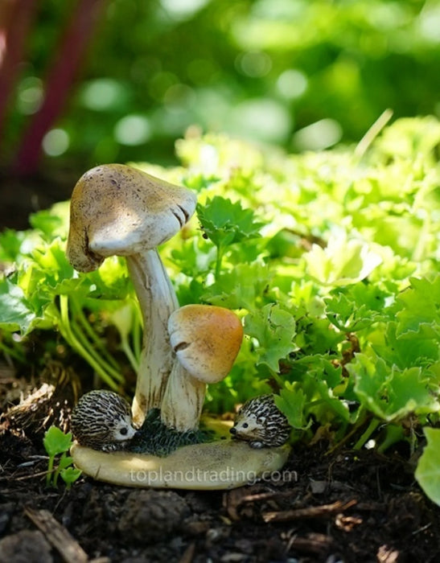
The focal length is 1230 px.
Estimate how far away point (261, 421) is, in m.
0.546
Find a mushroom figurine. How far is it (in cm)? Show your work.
Pixel: (166, 338)
Edge pixels: (115, 164), (197, 487)
Size in pixels = √((197 − 115)² + (487 − 164)²) = 333 px
Actual size ≈ 14.5 cm
Depth = focal length × actual size ÷ size in pixels = 1230 × 14.5 ÷ 333 = 53.6 cm
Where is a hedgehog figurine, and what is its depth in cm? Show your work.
Pixel: (102, 421)
Edge pixels: (76, 405), (131, 437)
Size in pixels = √((131 − 76)² + (437 − 405)²) = 64 px
Actual size ≈ 2.8 cm
Depth = focal length × actual size ÷ size in pixels = 1230 × 2.8 ÷ 64 = 53.8 cm
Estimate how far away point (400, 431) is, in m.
0.546
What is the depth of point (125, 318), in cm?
63.8
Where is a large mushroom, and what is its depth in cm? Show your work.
Pixel: (132, 236)
Edge pixels: (115, 164), (158, 405)
Size in pixels = √((158 − 115)² + (405 − 164)²) = 245 px
Actual size ≈ 10.5 cm
Depth = focal length × actual size ÷ size in pixels = 1230 × 10.5 ÷ 245 = 52.7 cm
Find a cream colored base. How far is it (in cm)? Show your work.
Pixel: (183, 466)
Edge pixels: (79, 467), (285, 462)
Size in pixels = √((285 − 79)² + (467 − 462)²) = 206 px
Actual size ≈ 9.0 cm
Depth = focal length × actual size ÷ size in pixels = 1230 × 9.0 ÷ 206 = 53.7 cm
